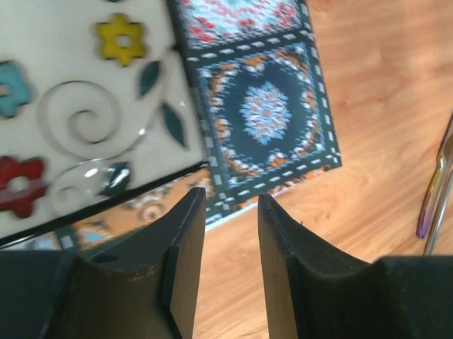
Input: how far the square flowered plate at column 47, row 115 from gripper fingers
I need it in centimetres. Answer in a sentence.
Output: Distance from the claw tips to the square flowered plate at column 47, row 115 is estimated at 13.7 centimeters.
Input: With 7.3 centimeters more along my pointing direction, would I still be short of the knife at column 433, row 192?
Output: yes
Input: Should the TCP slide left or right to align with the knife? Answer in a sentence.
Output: To line up with the knife, the gripper must shift right.
